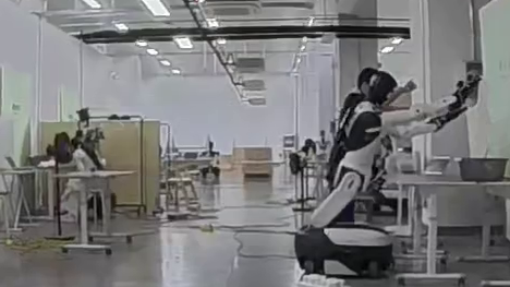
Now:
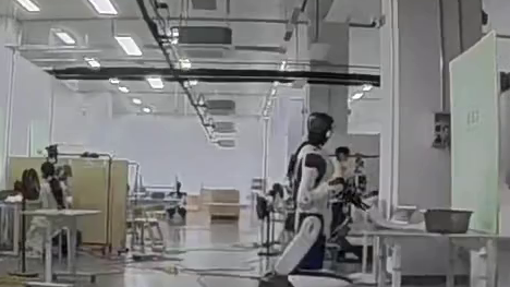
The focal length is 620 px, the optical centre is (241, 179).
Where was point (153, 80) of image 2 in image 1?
[181, 40]
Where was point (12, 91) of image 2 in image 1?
[40, 57]
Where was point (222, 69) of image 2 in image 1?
[250, 26]
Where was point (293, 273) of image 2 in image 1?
[329, 226]
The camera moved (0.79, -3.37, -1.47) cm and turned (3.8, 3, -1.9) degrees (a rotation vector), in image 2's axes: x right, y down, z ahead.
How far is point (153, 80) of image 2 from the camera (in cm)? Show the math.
Match in image 1: (181, 40)
Lens distortion: small
Without the rotation = (181, 40) rotated by (-3.8, -3, 1.9) degrees = (153, 79)
Disparity in y = 79 - 80 = -1 px, too small to triangulate
Depth by eye ≈ 786.9 cm
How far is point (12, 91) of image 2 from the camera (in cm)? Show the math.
Match in image 1: (40, 57)
Lens distortion: too large to triangulate
Depth by eye ≈ 774.8 cm
